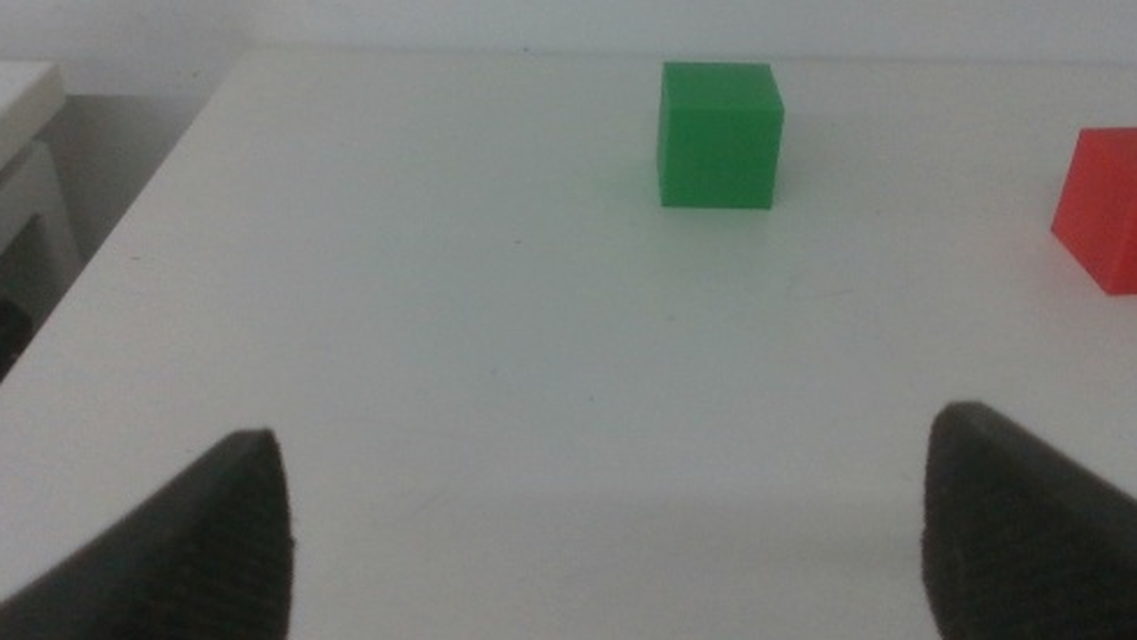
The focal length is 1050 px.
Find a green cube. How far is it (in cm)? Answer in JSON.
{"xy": [720, 135], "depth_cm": 47.4}
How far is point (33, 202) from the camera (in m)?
0.613
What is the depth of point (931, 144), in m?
0.557
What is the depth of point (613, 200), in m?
0.501
